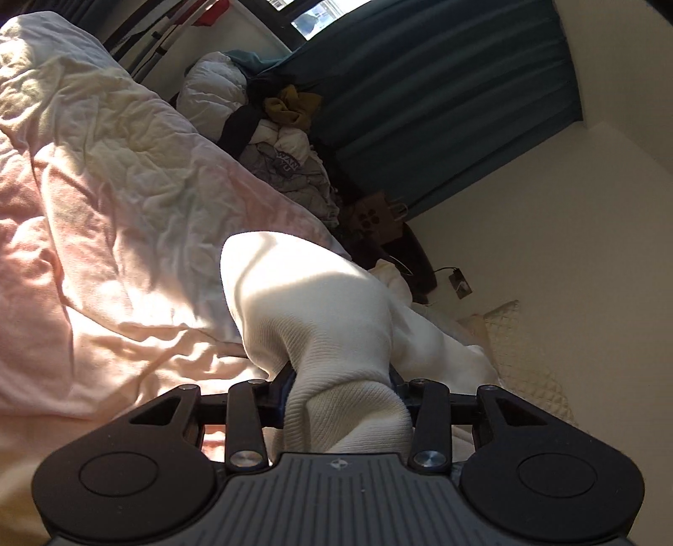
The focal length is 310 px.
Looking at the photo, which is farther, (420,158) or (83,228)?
(420,158)

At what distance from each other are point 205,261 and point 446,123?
5.836 ft

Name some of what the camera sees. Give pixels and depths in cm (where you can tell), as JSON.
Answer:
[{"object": "cream ribbed-knit sweater", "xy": [311, 311]}, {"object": "brown paper bag", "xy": [374, 216], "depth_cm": 175.9}]

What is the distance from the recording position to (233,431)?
0.236 ft

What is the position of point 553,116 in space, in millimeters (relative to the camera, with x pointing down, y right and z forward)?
(-1289, 1523, 1607)

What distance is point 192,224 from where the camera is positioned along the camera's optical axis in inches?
17.73

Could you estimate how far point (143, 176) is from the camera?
1.265ft

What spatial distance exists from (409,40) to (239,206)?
1.414 meters

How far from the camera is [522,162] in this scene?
181.1 centimetres

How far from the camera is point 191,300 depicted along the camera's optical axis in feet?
1.241

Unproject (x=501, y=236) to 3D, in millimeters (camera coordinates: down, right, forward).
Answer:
(-351, 957, 1699)

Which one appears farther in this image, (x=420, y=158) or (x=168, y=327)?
(x=420, y=158)

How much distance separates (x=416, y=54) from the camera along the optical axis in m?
1.267

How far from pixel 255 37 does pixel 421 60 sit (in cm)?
87.5

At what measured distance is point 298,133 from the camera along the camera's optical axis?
3.677 feet

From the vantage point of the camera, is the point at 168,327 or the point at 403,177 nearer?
the point at 168,327

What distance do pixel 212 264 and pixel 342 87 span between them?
1392 mm

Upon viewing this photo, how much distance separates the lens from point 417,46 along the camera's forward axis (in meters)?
1.234
